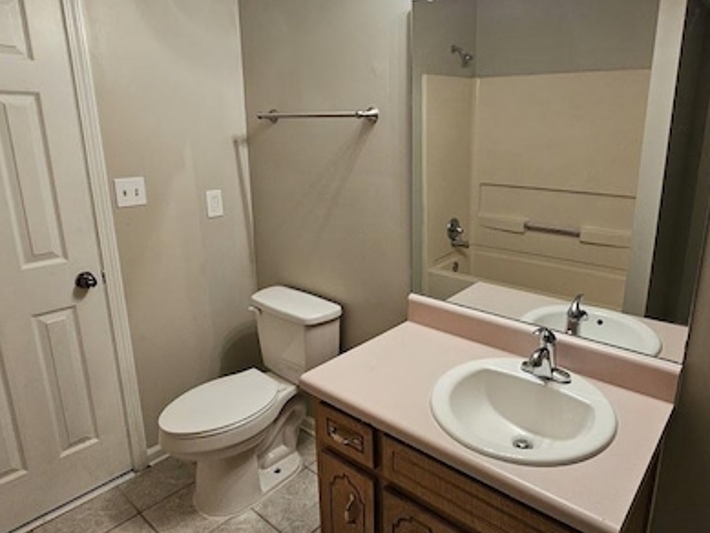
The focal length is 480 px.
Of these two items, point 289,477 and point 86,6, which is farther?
point 289,477

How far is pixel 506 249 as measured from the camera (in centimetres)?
144

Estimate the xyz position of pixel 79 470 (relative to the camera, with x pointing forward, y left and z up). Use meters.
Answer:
(2.04, 1.05, -0.79)

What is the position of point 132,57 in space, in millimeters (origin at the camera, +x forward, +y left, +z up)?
(1889, 815, 787)

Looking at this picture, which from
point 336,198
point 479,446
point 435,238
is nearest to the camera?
point 479,446

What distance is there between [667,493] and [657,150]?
3.01ft

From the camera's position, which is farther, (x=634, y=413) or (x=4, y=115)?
(x=4, y=115)

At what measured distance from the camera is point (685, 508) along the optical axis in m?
1.19

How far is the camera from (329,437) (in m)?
1.35

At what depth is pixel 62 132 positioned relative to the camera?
1.78 m

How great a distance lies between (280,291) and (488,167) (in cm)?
113

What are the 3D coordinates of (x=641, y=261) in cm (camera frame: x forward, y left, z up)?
(117, -75, 1)

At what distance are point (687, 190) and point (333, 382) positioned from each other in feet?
3.32

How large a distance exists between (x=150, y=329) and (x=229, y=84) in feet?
3.60

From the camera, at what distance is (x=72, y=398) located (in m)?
1.97

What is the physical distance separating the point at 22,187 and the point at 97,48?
21.7 inches

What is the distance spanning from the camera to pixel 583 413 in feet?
3.73

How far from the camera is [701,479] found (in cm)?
115

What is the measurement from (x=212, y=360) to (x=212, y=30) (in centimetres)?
147

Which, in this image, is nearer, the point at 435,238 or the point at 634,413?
the point at 634,413

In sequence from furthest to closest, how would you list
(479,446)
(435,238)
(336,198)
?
(336,198)
(435,238)
(479,446)

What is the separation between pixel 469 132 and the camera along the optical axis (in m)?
1.43

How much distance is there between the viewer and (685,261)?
1.08m
